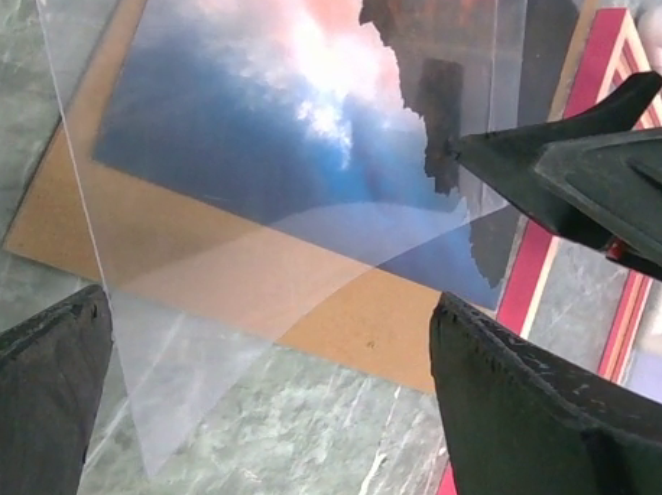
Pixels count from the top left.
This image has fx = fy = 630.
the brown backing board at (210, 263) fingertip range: 7.8cm
